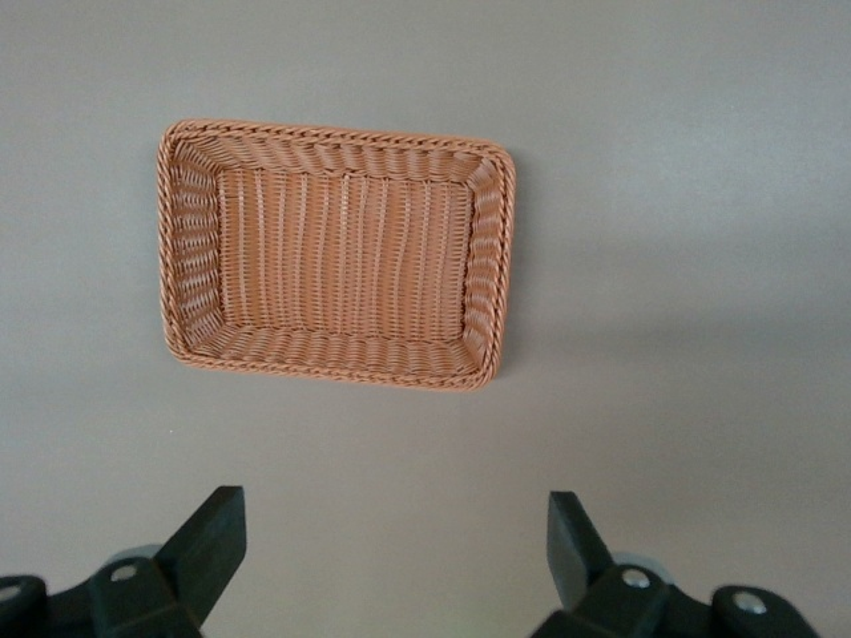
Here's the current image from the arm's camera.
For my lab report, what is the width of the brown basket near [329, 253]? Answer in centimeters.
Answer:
I'd say 24.2 centimeters.
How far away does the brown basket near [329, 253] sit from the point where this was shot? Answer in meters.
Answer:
I'd estimate 0.561 meters.
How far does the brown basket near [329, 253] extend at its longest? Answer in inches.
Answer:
13.6 inches, roughly.
